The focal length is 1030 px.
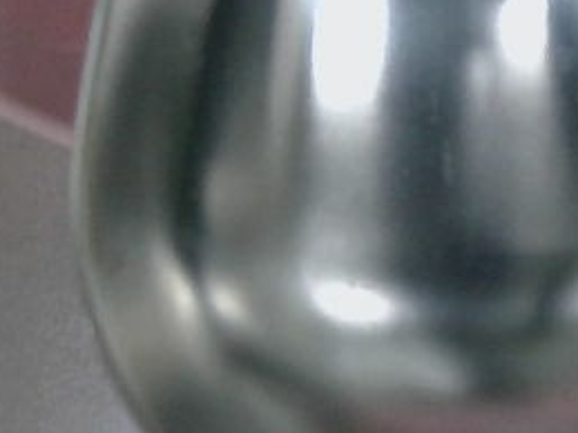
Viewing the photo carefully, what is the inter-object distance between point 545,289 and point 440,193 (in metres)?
0.015

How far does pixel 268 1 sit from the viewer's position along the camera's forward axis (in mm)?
114

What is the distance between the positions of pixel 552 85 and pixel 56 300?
24.6 centimetres

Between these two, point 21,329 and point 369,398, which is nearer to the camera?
point 369,398

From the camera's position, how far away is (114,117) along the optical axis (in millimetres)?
116

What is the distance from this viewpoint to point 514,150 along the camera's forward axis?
0.106 m

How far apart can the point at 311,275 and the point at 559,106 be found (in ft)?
0.104

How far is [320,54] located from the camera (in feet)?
0.366

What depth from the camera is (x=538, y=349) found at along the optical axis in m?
0.103

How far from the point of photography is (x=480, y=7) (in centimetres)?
11.1

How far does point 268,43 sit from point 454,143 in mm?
23

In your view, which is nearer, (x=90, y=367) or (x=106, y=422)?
(x=90, y=367)

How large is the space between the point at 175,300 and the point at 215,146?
17 millimetres

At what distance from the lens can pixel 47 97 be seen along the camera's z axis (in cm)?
15.9

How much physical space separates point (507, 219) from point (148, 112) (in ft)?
0.133

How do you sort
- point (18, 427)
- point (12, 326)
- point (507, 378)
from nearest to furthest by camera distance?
point (507, 378) < point (12, 326) < point (18, 427)

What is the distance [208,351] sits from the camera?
0.354 feet

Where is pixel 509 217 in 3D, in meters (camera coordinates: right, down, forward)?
(0.023, 0.000, 0.105)

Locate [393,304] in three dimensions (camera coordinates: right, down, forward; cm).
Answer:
(1.1, 0.9, 10.5)

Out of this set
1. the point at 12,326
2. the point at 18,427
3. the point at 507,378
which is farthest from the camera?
the point at 18,427

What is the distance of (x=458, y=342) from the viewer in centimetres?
10.4

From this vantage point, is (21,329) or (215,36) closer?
(215,36)

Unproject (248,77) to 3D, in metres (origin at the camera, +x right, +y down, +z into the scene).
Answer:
(-0.004, -0.015, 0.113)
